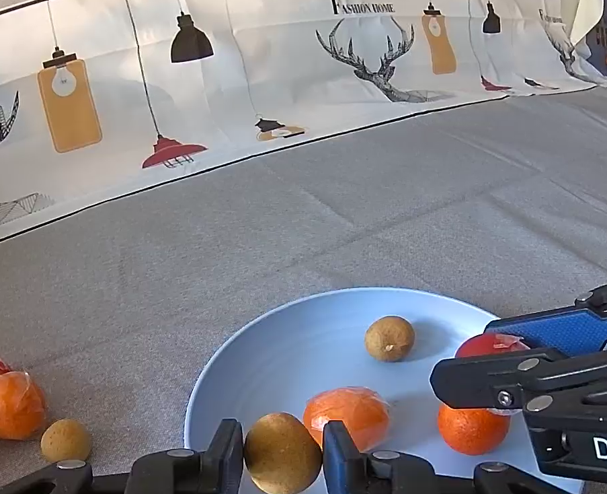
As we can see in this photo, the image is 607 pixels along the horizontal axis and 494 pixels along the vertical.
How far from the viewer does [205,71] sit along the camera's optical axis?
2.017ft

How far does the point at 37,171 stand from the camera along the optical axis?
1.707 ft

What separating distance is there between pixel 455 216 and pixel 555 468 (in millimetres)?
358

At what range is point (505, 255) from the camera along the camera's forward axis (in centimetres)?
39.1

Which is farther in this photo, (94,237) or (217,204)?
(217,204)

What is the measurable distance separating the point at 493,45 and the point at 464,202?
581 mm

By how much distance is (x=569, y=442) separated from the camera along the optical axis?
0.320ft

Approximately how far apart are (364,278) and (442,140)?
0.317m

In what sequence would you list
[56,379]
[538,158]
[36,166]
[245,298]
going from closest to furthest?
[56,379], [245,298], [36,166], [538,158]

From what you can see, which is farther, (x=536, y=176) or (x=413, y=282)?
(x=536, y=176)

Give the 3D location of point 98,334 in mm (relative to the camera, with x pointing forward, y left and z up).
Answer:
(318, 140, -57)

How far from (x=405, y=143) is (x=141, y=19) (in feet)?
1.180

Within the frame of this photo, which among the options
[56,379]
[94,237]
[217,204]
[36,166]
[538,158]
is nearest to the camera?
[56,379]

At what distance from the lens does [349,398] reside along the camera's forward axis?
225 mm

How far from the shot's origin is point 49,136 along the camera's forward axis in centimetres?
52.9

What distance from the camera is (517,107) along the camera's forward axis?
755mm

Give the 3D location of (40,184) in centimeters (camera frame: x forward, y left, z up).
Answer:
(51.3, 29.6, 7.9)

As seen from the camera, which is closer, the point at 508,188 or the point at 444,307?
the point at 444,307

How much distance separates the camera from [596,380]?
0.352 feet

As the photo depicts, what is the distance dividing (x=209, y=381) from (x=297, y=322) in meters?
0.071

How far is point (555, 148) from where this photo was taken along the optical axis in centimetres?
60.5

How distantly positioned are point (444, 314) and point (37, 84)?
0.510 metres

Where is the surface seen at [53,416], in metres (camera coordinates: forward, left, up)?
(0.255, 0.147, -0.096)
